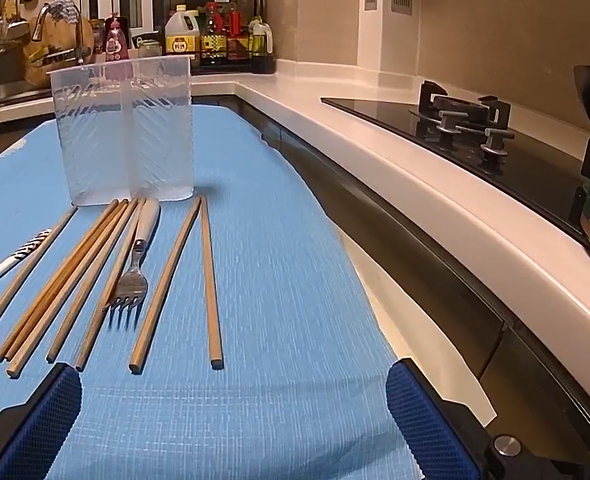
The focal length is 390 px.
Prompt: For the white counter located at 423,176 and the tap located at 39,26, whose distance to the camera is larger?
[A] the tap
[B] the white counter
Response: [A]

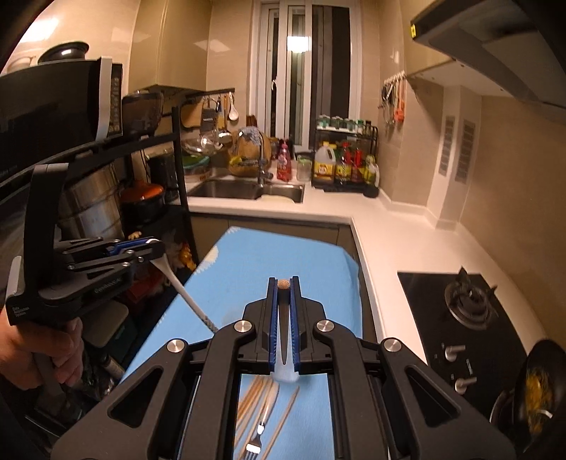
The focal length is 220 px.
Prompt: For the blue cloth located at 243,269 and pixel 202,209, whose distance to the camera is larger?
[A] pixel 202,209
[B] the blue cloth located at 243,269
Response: [A]

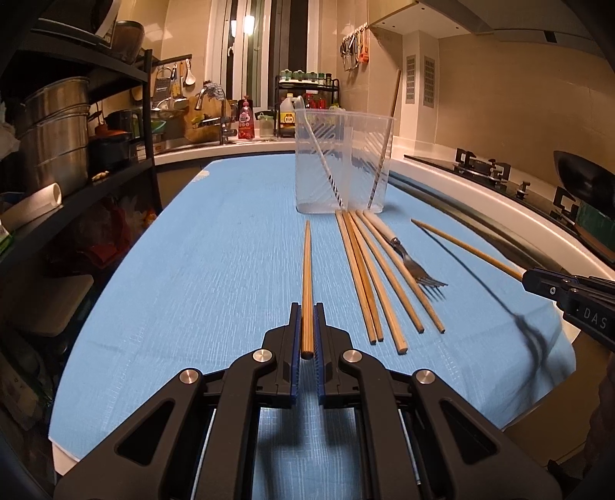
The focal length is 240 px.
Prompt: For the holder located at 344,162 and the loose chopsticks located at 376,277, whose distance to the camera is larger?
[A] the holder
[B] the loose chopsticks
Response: [A]

